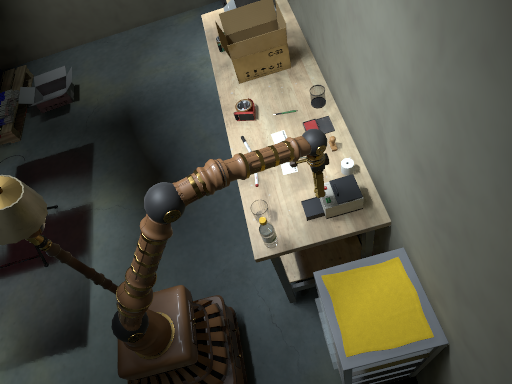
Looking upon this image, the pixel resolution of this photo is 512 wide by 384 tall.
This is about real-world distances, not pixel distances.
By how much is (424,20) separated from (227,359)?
5.850ft

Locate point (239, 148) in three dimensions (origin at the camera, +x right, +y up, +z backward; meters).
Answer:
(-0.088, 0.233, -2.060)

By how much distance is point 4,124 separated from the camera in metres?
3.801

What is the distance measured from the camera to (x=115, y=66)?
4.221 metres

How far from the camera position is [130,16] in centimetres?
444.0

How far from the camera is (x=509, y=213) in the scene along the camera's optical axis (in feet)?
2.557

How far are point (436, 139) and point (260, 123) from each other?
1226 mm

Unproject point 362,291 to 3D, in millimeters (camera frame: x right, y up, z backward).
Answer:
(423, -395, -1526)

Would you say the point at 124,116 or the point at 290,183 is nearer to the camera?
the point at 290,183

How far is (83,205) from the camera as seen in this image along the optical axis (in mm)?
3240

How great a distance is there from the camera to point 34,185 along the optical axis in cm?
348.8

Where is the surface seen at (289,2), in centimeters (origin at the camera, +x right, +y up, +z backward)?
(23.2, 131.2, -266.1)

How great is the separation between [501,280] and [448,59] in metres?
0.518

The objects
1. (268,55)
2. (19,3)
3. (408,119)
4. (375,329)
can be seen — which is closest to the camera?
(408,119)

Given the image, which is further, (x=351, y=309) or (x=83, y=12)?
(x=83, y=12)

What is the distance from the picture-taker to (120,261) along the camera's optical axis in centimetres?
287.1

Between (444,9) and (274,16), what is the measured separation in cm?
166.9

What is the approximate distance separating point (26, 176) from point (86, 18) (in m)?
1.997

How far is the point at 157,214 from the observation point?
1131 millimetres

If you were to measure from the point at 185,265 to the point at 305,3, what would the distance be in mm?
1858

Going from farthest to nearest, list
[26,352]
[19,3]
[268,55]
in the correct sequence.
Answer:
[19,3], [26,352], [268,55]

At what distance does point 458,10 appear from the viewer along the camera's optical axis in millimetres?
753

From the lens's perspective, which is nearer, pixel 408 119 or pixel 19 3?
pixel 408 119
